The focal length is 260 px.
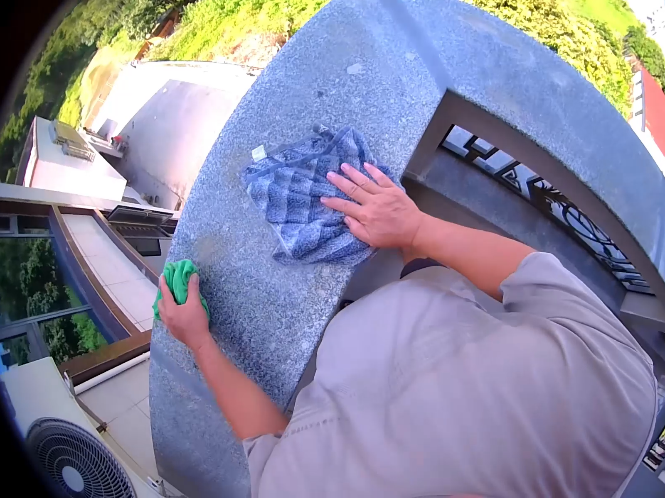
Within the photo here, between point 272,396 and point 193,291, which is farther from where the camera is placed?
point 272,396

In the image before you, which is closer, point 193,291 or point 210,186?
point 193,291

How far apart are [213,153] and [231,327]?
37.7 centimetres

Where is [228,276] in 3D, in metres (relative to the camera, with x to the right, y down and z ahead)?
(-0.216, 0.055, 0.495)

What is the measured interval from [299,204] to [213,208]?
0.20 meters

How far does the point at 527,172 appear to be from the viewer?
0.92m

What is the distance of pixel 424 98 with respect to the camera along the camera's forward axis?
0.44 m

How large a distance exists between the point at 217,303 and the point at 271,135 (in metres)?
0.36

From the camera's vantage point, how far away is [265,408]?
39.5cm

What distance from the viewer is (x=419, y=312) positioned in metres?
0.29

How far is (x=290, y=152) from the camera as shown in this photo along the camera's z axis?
46.6 cm

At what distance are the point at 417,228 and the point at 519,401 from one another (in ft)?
1.05

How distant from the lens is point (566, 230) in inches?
38.37

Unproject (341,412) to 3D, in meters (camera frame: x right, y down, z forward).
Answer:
(0.003, 0.164, 0.220)

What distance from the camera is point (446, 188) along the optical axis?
44.13 inches

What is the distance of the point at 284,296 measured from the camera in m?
0.48

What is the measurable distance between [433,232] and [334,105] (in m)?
0.32

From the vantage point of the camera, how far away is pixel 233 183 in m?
0.49

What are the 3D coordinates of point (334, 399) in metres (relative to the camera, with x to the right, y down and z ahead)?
(-0.003, 0.164, 0.246)

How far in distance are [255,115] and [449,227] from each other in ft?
1.50
